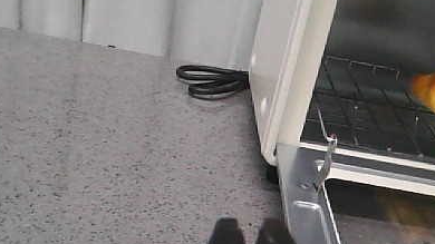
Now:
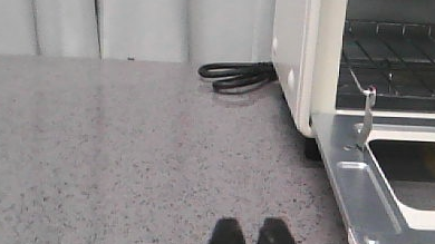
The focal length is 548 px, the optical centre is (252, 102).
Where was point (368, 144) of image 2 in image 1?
[324, 183]
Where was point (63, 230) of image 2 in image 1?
[32, 231]
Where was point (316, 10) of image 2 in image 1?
[295, 52]
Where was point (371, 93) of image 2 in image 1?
[334, 140]
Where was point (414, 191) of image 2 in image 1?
[359, 227]
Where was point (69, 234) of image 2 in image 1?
[38, 236]
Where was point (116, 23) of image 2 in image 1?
[102, 11]
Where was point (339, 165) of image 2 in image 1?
[294, 203]
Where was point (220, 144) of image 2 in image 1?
[188, 155]
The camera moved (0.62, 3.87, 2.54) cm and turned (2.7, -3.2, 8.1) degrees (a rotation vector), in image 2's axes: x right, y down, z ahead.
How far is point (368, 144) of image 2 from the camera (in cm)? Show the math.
In image 1: (324, 183)
Lens distortion: small
Without the rotation = (324, 183) rotated by (-2.7, 3.2, -8.1) degrees = (369, 197)
Shift in y = 197 - 144 = 53 px
Pixels from centre = 197 - 102 = 95 px
Depth = (focal length * move down - pixels from centre * move ahead) / shift = (548 * 3.87 - 95 * 2.54) / 53 = (2120.76 - 241.3) / 53 = 1879.46 / 53 = 35.5 cm
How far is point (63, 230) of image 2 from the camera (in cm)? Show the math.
In image 1: (32, 231)
Lens distortion: small
Without the rotation = (32, 231) rotated by (-2.7, 3.2, -8.1) degrees = (86, 283)
Shift in y = 283 - 230 = 53 px
Pixels from centre = 283 - 102 = 181 px
Depth = (focal length * move down - pixels from centre * move ahead) / shift = (548 * 3.87 - 181 * 2.54) / 53 = (2120.76 - 459.74) / 53 = 1661.02 / 53 = 31.3 cm
